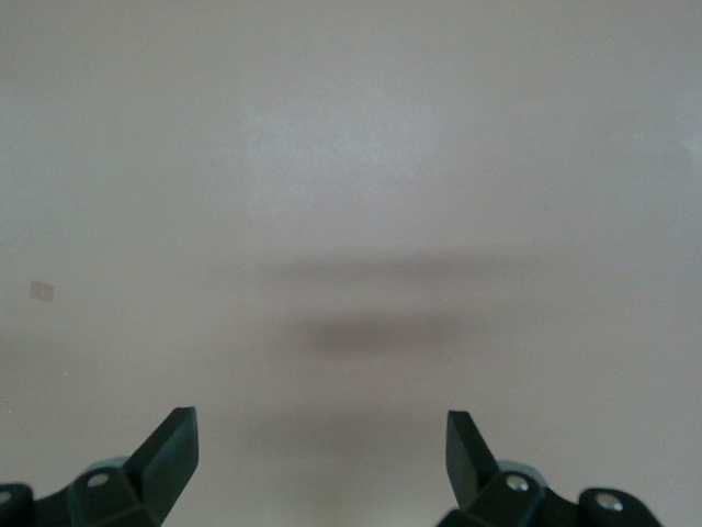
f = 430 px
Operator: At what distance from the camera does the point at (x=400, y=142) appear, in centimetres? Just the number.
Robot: 52.4
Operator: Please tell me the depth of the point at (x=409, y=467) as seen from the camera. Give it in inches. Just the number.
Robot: 22.8
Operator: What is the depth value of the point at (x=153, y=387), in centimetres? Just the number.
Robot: 56.9
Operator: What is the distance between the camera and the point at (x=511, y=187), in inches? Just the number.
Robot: 20.9
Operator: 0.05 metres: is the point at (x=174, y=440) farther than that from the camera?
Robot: yes
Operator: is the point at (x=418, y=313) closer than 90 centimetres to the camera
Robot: yes
